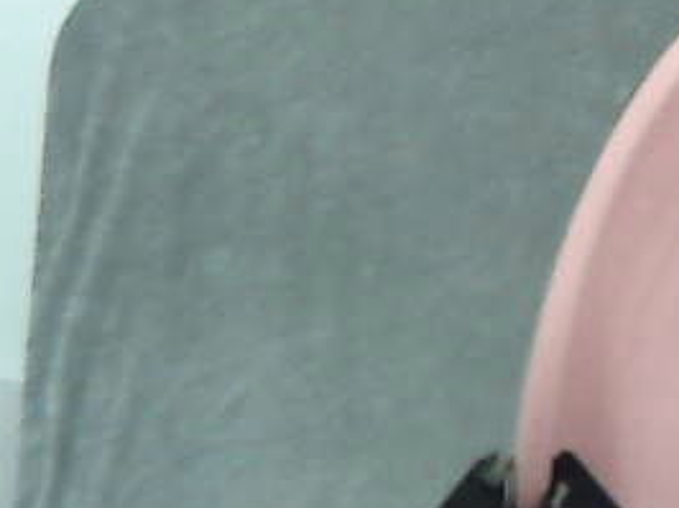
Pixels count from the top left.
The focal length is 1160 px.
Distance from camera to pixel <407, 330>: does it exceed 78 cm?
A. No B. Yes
A.
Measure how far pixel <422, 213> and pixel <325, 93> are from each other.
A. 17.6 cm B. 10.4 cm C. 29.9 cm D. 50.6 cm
B.
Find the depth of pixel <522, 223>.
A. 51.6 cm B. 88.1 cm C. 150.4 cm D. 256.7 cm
A.
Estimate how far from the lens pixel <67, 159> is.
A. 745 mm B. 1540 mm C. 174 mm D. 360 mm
A.
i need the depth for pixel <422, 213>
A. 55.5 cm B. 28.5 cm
A.
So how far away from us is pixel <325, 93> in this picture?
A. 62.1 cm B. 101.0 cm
A.
